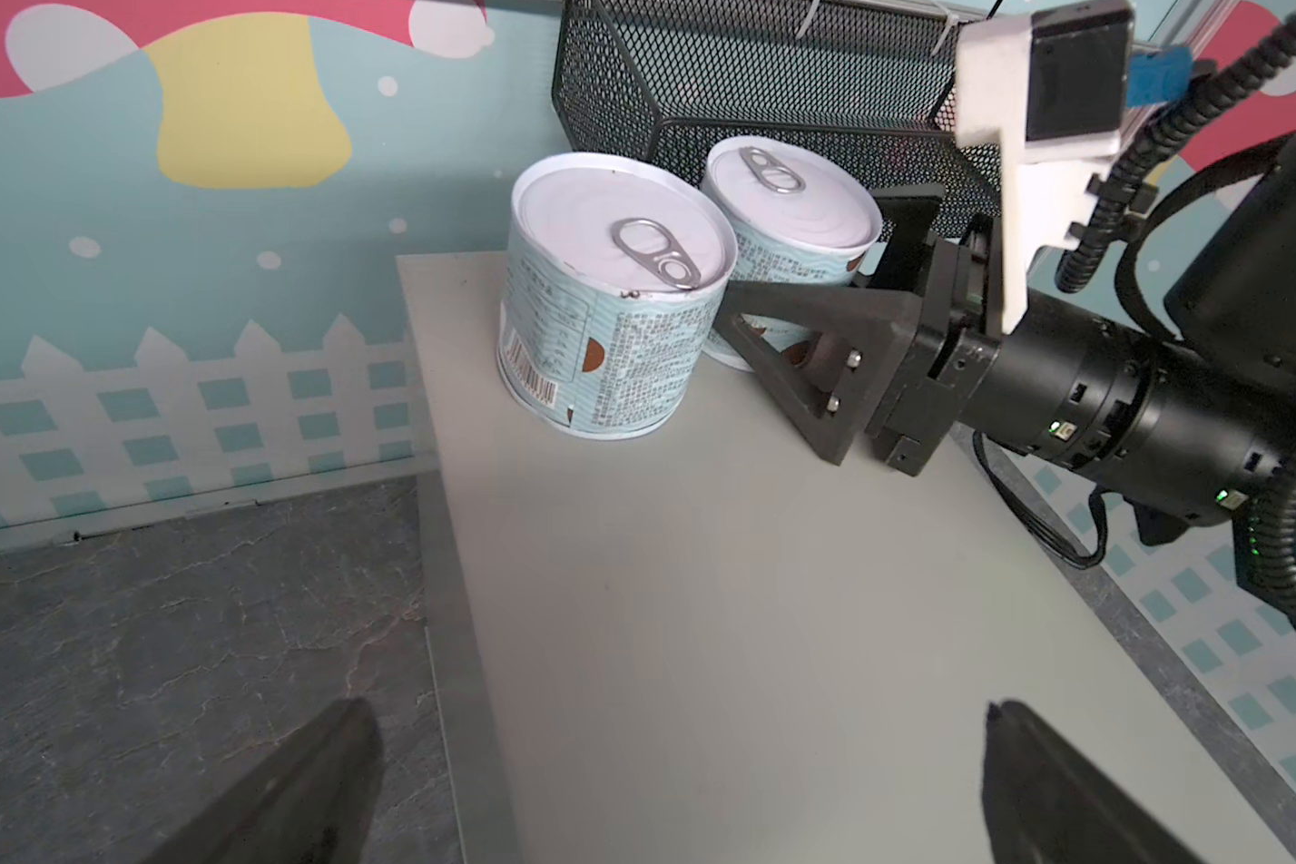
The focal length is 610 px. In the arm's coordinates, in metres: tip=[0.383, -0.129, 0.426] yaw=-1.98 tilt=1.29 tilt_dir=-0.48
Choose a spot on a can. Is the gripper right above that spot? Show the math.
Can: pixel (623, 245)
Where the gripper would land: (599, 852)
Error right in the image ≈ -0.013 m (as if seen from straight overhead; perspective puts the point's pixel right of the landing spot)
Error up in the image ≈ 0.134 m
Image right, in the arm's axes = (cos(yaw), sin(yaw)) = (cos(-1.98), sin(-1.98)) = (-0.398, -0.917)
Image up, in the arm's axes = (-sin(yaw), cos(yaw)) = (0.917, -0.398)
Move = error right · image right + error up · image up = -0.013 · (-0.398, -0.917) + 0.134 · (0.917, -0.398) = (0.128, -0.041) m
Target = tip + move = (0.383, -0.129) + (0.128, -0.041) = (0.511, -0.170) m
Distance to move = √(0.128² + (-0.041)²) = 0.134 m
Lined up (within 0.02 m)? 0.134 ≥ 0.02, so no
